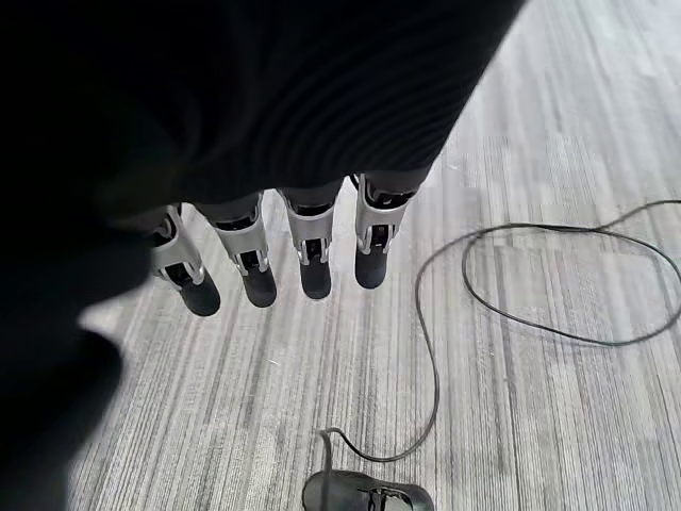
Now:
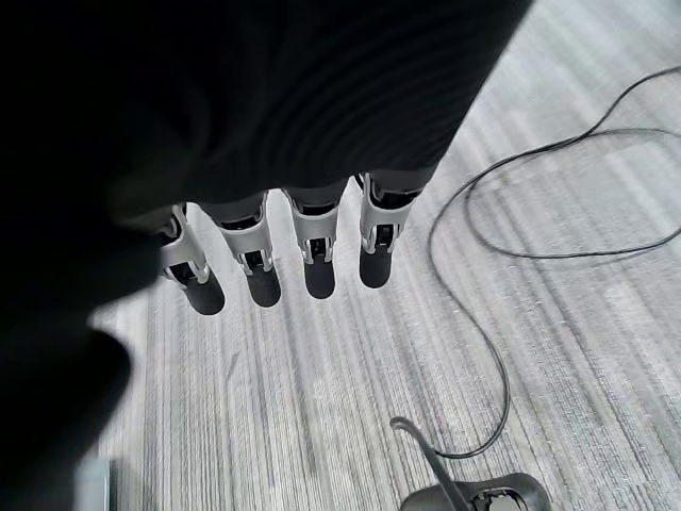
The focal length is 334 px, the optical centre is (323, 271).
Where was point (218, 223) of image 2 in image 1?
on the gripper
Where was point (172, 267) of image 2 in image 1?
on the gripper
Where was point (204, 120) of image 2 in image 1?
on the gripper
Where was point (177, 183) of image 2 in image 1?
on the gripper
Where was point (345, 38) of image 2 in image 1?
on the gripper
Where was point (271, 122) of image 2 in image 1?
on the gripper
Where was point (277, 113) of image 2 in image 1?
on the gripper
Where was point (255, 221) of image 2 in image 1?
on the gripper
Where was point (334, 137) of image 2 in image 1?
on the gripper
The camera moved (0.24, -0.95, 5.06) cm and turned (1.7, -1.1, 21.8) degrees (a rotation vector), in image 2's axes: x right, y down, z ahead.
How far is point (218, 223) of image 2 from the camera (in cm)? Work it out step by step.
Match in image 1: it moves with the camera, so can't triangulate
Depth ≈ 11.9 cm
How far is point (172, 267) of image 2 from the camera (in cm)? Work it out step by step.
Match in image 1: it moves with the camera, so can't triangulate
Depth ≈ 13.2 cm
